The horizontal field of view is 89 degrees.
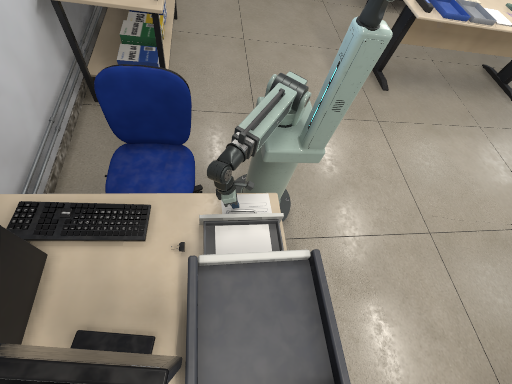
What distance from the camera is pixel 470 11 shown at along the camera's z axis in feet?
8.402

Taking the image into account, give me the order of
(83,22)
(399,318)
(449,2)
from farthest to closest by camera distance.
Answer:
(449,2) > (83,22) > (399,318)

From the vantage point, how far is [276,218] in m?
1.041

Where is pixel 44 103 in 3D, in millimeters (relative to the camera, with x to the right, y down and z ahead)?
(-1349, -564, 1672)

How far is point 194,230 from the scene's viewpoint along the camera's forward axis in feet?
3.328

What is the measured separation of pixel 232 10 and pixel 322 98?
3187 millimetres

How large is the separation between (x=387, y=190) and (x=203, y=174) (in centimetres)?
156.6

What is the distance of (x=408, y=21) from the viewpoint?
8.656 feet

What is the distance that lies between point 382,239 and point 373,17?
167.8 centimetres

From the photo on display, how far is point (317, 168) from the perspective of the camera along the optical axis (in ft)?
7.407

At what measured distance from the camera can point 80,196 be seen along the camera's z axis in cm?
100.5

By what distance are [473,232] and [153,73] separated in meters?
2.644

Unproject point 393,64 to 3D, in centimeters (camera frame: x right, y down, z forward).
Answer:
(176.9, -164.0, 337.3)

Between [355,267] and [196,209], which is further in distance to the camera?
[355,267]

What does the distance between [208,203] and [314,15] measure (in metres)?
3.770

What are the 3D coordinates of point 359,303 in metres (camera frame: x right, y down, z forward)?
(0.681, 0.734, 1.726)

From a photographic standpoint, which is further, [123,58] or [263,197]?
[123,58]

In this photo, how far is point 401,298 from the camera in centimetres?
179.3

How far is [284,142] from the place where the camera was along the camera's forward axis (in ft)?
3.788

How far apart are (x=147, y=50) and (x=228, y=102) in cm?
77.6

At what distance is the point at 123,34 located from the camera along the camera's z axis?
2.103 meters

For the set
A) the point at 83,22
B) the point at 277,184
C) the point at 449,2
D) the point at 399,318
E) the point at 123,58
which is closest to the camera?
the point at 277,184

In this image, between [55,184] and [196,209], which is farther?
[55,184]
